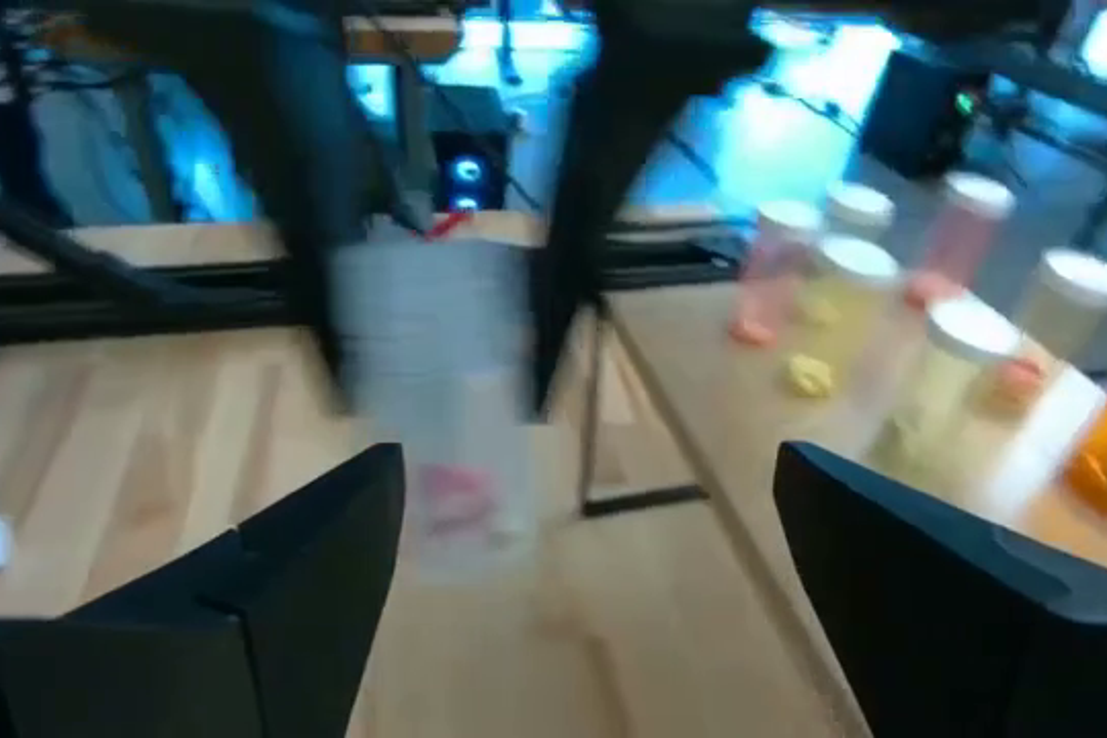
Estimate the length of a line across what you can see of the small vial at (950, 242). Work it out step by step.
Physical span ≈ 2.9 cm
Edges: (929, 235), (985, 255)
Apparent span = √((985 - 929)² + (255 - 235)²) = 59 px
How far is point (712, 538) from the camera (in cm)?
39.2
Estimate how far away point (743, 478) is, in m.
0.234
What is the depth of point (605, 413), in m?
0.472
